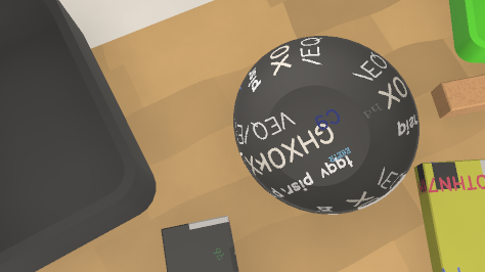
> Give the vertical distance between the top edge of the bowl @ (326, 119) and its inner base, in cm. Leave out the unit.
3.5
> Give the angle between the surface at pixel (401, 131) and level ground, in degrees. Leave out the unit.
62
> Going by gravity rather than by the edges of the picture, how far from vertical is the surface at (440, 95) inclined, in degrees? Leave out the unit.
1
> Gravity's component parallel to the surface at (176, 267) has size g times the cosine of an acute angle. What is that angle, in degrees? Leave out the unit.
90
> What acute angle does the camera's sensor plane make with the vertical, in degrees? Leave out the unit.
75
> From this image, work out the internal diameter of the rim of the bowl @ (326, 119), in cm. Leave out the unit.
11.2
